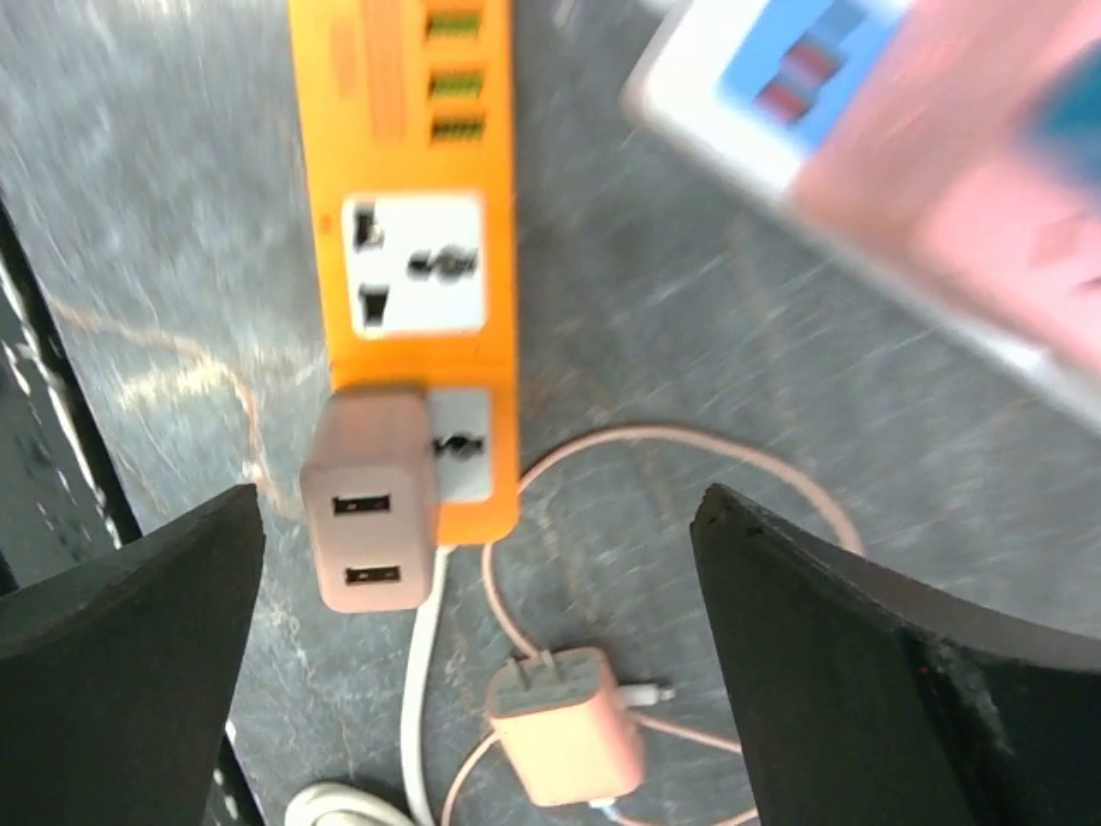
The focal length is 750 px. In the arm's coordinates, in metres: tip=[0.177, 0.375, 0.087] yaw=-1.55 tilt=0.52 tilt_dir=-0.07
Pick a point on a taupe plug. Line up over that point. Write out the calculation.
Taupe plug: at (369, 503)
Going straight down, the gripper lands at: (471, 408)
Offset right in the image ≈ -0.023 m
Offset up in the image ≈ -0.007 m
Image right, in the arm's axes = (cos(yaw), sin(yaw)) = (cos(-1.55), sin(-1.55)) = (0.021, -1.000)
Image up, in the arm's axes = (-sin(yaw), cos(yaw)) = (1.000, 0.021)
Move = offset right × image right + offset up × image up = -0.023 × (0.021, -1.000) + (-0.007) × (1.000, 0.021) = (-0.007, 0.023) m
Goal = tip + move = (0.177, 0.375) + (-0.007, 0.023) = (0.170, 0.398) m
Length of the move = √((-0.007)² + 0.023²) = 0.024 m
Already lined up (within 0.02 m)? 0.024 ≥ 0.02, so no
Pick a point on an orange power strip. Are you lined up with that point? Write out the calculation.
Orange power strip: at (406, 226)
Going straight down, the gripper lands at: (471, 408)
Offset right in the image ≈ -0.015 m
Offset up in the image ≈ 0.047 m
Image right, in the arm's axes = (cos(yaw), sin(yaw)) = (cos(-1.55), sin(-1.55)) = (0.021, -1.000)
Image up, in the arm's axes = (-sin(yaw), cos(yaw)) = (1.000, 0.021)
Move = offset right × image right + offset up × image up = -0.015 × (0.021, -1.000) + 0.047 × (1.000, 0.021) = (0.047, 0.016) m
Goal = tip + move = (0.177, 0.375) + (0.047, 0.016) = (0.224, 0.391) m
Length of the move = √(0.047² + 0.016²) = 0.050 m
Lined up (within 0.02 m)? 0.050 ≥ 0.02, so no
